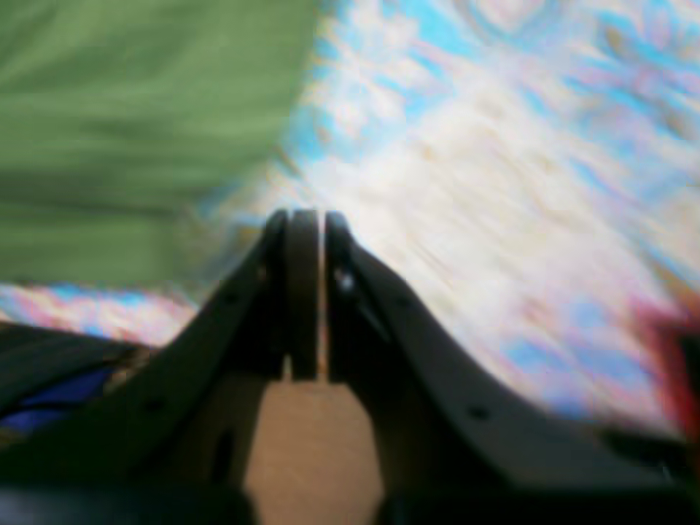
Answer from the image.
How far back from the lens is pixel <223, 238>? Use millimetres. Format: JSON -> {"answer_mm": 199}
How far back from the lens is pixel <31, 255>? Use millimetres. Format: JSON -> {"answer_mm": 206}
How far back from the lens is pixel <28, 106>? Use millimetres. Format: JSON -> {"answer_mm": 201}
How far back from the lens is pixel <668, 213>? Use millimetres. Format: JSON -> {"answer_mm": 188}
